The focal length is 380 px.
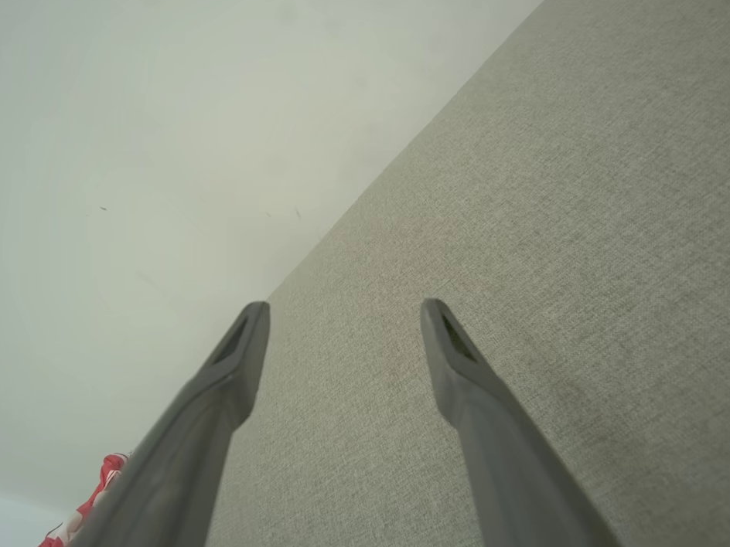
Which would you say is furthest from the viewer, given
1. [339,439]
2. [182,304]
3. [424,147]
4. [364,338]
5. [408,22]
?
[182,304]

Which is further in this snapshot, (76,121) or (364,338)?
(76,121)

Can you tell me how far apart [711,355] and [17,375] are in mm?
1054

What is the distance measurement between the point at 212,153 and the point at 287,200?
0.131m

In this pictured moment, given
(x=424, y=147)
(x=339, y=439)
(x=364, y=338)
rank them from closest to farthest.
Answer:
(x=339, y=439)
(x=364, y=338)
(x=424, y=147)

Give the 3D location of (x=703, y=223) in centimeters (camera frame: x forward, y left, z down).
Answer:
(14.8, -13.3, -2.0)

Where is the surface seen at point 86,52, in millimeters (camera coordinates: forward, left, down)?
(504, 371, -295)

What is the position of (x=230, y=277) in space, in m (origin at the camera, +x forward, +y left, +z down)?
(0.689, 0.248, 0.008)

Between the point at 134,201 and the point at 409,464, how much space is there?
0.611 metres

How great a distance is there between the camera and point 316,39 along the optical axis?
20.93 inches

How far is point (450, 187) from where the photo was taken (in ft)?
0.953

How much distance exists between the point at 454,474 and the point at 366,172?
52.8 centimetres

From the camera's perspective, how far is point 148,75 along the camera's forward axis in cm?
52.6

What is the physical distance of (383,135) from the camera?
1.977 feet

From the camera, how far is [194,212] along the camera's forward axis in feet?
2.048

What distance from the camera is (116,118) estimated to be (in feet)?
1.789

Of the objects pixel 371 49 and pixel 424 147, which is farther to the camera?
pixel 371 49

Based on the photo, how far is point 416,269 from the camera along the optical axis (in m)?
0.262

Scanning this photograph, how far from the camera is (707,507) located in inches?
4.15

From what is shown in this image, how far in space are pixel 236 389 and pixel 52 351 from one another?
878 mm

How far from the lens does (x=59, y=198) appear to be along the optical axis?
23.12 inches

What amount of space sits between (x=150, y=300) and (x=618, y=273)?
73.5cm
